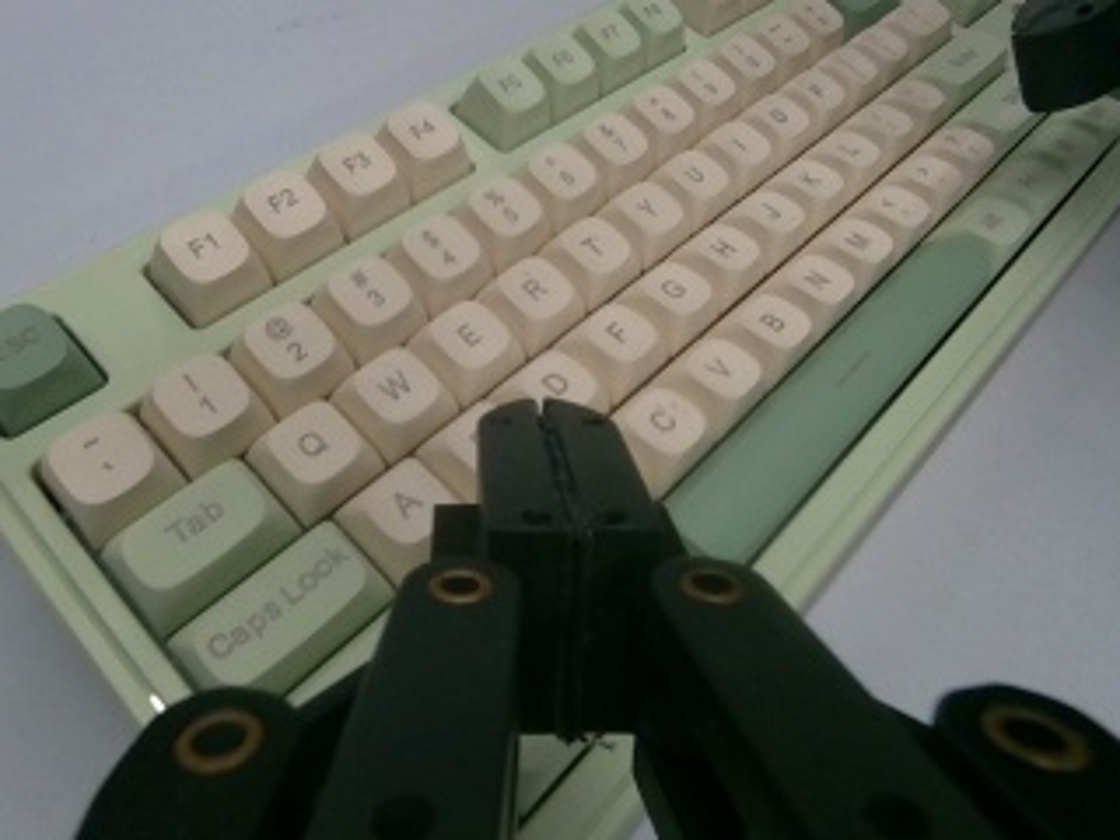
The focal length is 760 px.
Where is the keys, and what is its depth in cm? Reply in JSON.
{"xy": [470, 341], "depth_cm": 14.7}
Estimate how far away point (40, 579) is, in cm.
12.0
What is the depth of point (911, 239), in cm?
18.0
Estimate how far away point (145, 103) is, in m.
0.23
